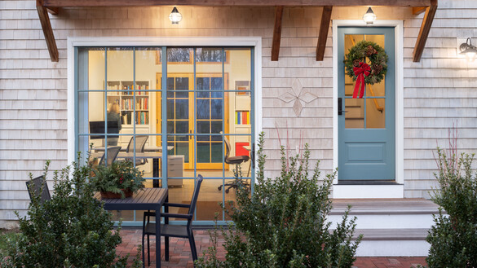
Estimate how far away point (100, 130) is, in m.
5.336
